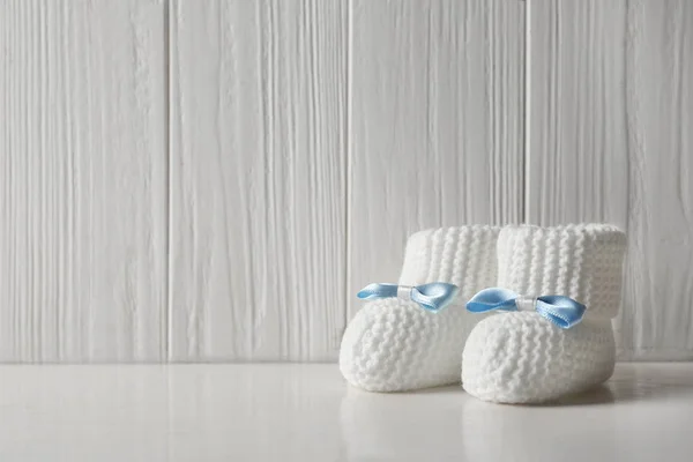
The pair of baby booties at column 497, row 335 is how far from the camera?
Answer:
0.596 m
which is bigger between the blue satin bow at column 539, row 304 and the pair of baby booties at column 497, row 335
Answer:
the pair of baby booties
